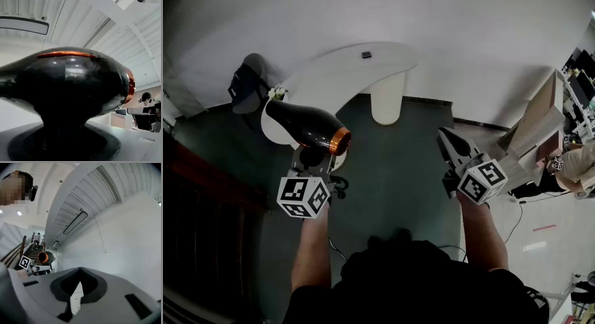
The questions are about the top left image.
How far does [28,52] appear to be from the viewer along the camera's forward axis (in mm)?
1173

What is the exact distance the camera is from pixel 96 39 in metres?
1.495

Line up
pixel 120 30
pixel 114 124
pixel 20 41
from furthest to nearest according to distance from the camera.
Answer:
1. pixel 114 124
2. pixel 120 30
3. pixel 20 41

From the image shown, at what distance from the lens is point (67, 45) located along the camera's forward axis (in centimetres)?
173.7

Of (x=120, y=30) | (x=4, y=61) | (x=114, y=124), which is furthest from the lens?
(x=114, y=124)

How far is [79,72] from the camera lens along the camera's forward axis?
6.4 centimetres

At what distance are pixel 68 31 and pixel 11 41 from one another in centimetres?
123.0

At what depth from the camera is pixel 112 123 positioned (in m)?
1.653

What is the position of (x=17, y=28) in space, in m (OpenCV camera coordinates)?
(-0.870, -0.795, 0.721)

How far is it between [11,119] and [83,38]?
2.078m

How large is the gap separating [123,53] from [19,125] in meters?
2.933

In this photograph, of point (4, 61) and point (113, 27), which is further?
point (113, 27)

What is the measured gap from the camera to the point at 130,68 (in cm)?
285.1

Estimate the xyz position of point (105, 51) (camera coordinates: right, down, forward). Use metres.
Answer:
(0.699, -0.792, 2.013)

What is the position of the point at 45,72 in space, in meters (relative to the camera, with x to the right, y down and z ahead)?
(-0.029, -0.007, 0.057)

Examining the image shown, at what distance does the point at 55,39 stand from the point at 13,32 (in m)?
0.931

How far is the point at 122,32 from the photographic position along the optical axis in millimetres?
1420

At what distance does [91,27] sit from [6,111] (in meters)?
2.129

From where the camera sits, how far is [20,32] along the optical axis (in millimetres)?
1071

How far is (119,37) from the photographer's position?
1.539 m

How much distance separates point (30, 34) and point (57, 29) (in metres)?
0.588

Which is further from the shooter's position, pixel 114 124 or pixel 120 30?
pixel 114 124

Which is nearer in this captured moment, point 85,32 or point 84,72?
point 84,72
